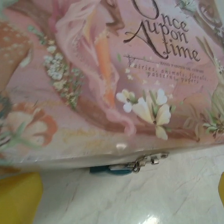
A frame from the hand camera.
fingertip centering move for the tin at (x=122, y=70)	0.4 centimetres to the left, 4.8 centimetres up
